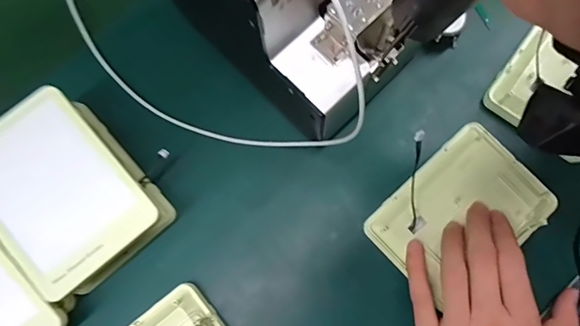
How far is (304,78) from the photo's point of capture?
0.279 metres

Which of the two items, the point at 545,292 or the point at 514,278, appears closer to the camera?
the point at 514,278

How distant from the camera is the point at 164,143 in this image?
0.354m

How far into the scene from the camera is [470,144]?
328 mm

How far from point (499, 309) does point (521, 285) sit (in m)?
0.023

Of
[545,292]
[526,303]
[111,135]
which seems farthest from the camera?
[111,135]

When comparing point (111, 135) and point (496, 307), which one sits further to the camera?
point (111, 135)

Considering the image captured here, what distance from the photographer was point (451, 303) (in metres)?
0.273

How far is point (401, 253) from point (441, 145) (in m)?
0.103

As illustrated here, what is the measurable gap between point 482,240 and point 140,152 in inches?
11.26

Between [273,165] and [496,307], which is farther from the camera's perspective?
[273,165]

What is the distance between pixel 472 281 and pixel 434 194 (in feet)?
0.246

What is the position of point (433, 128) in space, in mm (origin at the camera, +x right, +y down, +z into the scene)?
(128, -30, 350)

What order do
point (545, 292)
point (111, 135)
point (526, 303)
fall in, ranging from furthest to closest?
point (111, 135), point (545, 292), point (526, 303)

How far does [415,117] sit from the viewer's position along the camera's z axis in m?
0.353

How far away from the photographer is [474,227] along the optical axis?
286mm

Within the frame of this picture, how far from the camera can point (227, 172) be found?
347mm

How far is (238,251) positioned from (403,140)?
0.173 m

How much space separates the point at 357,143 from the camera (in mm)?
349

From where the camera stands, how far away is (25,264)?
295 millimetres

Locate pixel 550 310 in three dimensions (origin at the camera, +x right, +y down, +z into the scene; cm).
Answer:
(20.4, 11.6, 29.0)

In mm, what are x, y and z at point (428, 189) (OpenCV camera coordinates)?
(114, 22, 318)

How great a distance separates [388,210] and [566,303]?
0.512 feet
